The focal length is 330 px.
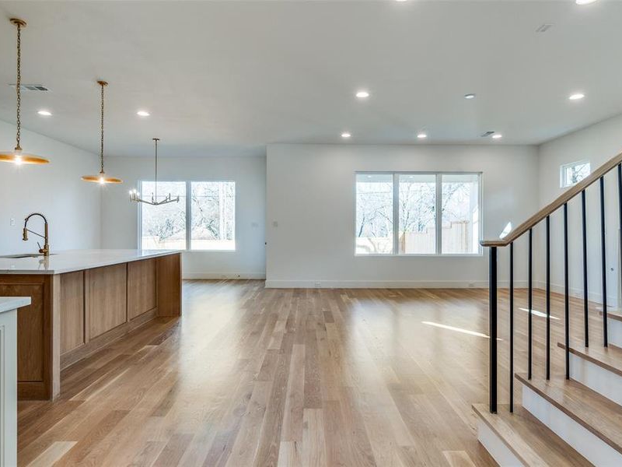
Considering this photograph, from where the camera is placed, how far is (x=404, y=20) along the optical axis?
2.70 metres

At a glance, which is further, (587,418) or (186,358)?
(186,358)

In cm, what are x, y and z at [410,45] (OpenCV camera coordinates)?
(94, -176, 306)

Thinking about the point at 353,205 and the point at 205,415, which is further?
the point at 353,205

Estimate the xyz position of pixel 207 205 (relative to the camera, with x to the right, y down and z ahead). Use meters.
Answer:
(-2.58, -0.69, 8.21)

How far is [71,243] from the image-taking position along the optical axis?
7.22 m

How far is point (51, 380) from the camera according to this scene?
236 centimetres

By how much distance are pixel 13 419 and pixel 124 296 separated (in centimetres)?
257

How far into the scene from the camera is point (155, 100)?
447cm

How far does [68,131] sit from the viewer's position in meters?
6.02

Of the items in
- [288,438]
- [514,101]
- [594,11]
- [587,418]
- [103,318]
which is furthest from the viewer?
[514,101]

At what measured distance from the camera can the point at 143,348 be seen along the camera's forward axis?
334cm

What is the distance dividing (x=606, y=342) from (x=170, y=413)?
2667 millimetres

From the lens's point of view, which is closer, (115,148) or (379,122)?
(379,122)

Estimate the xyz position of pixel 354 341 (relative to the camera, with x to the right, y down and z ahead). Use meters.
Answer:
(0.47, 1.15, 3.51)

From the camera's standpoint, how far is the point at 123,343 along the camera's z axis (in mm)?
3477

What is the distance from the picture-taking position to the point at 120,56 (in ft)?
10.8

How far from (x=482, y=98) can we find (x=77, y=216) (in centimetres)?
815

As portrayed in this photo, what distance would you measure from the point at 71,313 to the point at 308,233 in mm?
4457

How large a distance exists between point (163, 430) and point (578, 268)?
6679 mm

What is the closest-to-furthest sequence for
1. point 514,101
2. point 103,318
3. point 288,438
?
point 288,438 → point 103,318 → point 514,101

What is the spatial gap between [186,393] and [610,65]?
5.14 meters

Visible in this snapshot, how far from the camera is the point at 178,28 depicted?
2.85m
